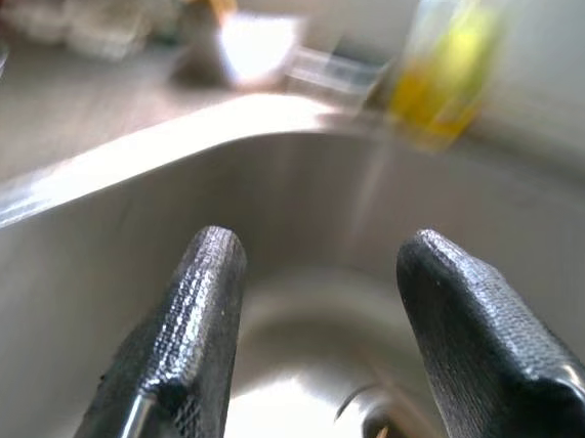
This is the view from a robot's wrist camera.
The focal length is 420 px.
Which is at less depth: the spot at 202,124 or the spot at 371,151?
[1] the spot at 371,151
[2] the spot at 202,124
-> 2
Please estimate how far the spot at 202,124 lies from the spot at 75,101.
[1] 19 cm
[2] 37 cm
[3] 10 cm
[4] 72 cm
-> 3
Of the two, the spot at 75,101 and the spot at 36,37, which one is farther back?
[1] the spot at 75,101
[2] the spot at 36,37
-> 2
What depth would a depth sensor at the camera report for the spot at 352,103?
[1] 38 cm
[2] 18 cm
[3] 26 cm
[4] 54 cm
-> 1
